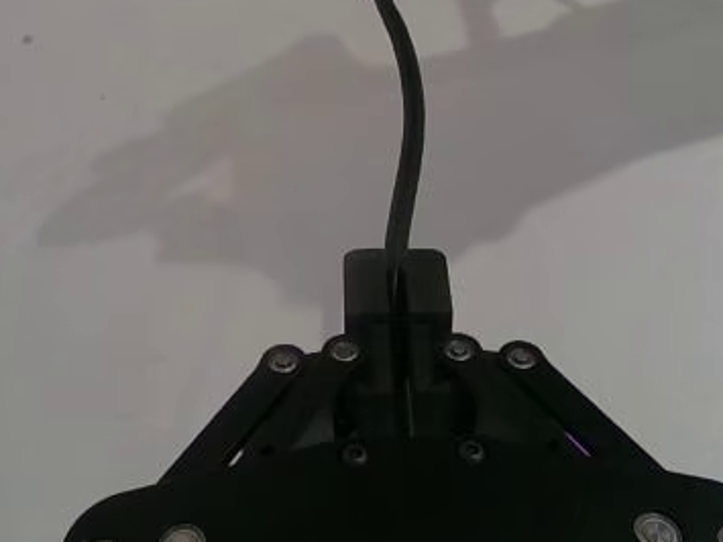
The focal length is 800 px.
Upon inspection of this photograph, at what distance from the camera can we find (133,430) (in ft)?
0.959

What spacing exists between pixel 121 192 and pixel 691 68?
0.786 feet

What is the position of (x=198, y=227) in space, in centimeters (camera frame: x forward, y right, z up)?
(33.5, -6.8, 1.9)

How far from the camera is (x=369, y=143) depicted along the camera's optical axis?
34.1cm

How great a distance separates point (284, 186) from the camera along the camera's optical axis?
33.9 cm

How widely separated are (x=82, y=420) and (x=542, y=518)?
23.3 centimetres

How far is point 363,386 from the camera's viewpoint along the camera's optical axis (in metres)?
0.149

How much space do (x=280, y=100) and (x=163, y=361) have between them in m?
0.133

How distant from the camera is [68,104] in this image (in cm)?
38.8

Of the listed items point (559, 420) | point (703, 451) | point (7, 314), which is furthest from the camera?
point (7, 314)

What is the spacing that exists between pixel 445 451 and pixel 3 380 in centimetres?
25.2

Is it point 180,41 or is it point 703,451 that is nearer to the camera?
point 703,451

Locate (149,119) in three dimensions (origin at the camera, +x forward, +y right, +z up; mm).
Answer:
(374, -100, 72)

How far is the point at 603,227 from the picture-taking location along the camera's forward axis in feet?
0.878

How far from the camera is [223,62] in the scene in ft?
1.263

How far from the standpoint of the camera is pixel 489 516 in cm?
10.7

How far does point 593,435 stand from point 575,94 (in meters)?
0.192

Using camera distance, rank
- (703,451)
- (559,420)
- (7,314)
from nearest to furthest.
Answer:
(559,420), (703,451), (7,314)

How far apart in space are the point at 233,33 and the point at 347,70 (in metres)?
0.069

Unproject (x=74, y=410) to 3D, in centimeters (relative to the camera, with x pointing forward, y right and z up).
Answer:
(30.3, -10.7, -5.2)

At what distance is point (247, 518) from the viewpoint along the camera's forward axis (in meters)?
0.107

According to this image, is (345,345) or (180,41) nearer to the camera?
(345,345)
